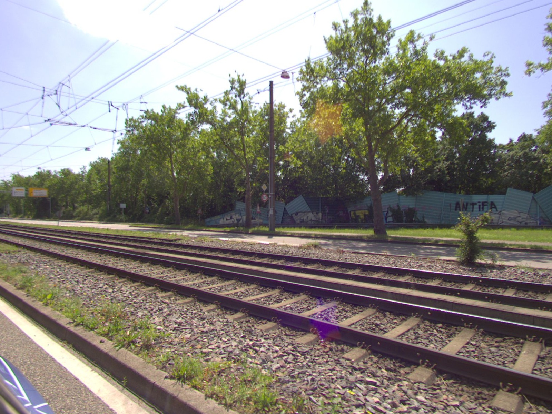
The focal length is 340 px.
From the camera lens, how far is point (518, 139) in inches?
1705

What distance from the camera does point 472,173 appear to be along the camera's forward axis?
151ft

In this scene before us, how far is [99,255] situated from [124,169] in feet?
189

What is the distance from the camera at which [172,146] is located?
32.4 m

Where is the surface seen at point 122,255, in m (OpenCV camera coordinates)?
(-5.70, 1.77, 12.98)

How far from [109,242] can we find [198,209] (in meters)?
32.7

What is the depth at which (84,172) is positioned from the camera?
7566 cm

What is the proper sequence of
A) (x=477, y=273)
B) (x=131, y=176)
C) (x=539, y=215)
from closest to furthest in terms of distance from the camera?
1. (x=477, y=273)
2. (x=539, y=215)
3. (x=131, y=176)

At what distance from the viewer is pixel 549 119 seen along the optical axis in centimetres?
4000

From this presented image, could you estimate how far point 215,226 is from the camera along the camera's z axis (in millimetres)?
50554

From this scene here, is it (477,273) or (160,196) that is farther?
(160,196)

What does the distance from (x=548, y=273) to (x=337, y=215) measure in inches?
1475

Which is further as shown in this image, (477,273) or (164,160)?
(164,160)

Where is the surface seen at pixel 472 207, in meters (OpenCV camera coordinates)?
(23.26, 0.05, 40.11)

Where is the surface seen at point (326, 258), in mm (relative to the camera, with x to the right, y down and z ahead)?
(1644, 1634, 11141)

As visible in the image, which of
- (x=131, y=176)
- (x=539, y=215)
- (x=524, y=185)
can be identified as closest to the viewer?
(x=539, y=215)

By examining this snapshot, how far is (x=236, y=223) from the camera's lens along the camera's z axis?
49.5 m

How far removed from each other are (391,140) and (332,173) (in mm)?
21957

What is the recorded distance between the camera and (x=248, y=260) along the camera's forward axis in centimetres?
1168

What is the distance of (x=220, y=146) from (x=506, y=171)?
1445 inches

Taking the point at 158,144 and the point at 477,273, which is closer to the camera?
the point at 477,273

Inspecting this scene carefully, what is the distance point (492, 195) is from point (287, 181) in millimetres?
27853

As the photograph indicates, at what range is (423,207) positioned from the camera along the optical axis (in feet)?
137
